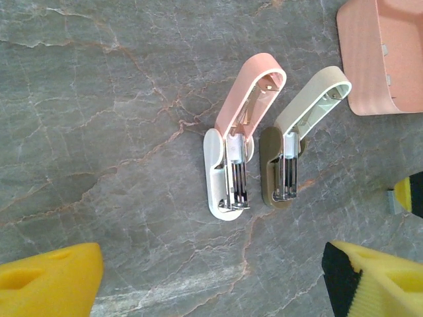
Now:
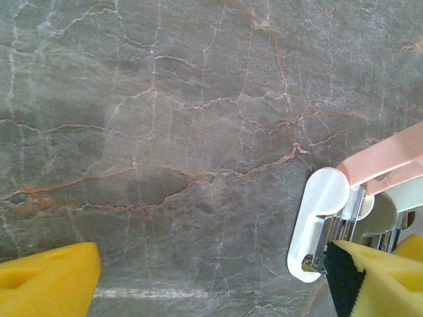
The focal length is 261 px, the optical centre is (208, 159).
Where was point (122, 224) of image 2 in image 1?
[56, 222]
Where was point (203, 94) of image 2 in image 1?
[83, 115]
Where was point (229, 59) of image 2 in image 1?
[94, 82]
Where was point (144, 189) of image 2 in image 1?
[63, 194]
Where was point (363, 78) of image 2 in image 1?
[228, 47]
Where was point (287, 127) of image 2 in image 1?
[167, 111]
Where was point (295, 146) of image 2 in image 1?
[181, 122]
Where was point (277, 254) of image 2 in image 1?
[199, 207]
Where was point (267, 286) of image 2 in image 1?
[199, 233]
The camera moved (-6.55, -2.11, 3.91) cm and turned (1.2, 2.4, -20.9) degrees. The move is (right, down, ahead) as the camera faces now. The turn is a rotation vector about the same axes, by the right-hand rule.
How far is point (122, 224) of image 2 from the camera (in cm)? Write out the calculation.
Match in image 1: (56, 222)
Lens distortion: small
Corrected for the turn = (56, 222) rotated by (-1.2, -2.4, 20.9) degrees = (27, 167)
Disparity in x = 27 - 122 = -95 px
Pixels from centre = 27 - 208 = -181 px
Depth = (focal length * move right - pixels from centre * move ahead) / disparity = (261 * (-6.55) - (-181) * 3.91) / (-95) = (-1709.55 - (-707.71)) / (-95) = -1001.84 / (-95) = 10.5 cm
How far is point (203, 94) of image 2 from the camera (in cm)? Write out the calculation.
Match in image 1: (83, 115)
Lens distortion: small
Corrected for the turn = (83, 115) rotated by (-1.2, -2.4, 20.9) degrees = (94, 75)
Disparity in x = 94 - 203 = -109 px
Pixels from centre = 94 - 208 = -114 px
Depth = (focal length * move right - pixels from centre * move ahead) / disparity = (261 * (-6.55) - (-114) * 3.91) / (-109) = (-1709.55 - (-445.74)) / (-109) = -1263.81 / (-109) = 11.6 cm
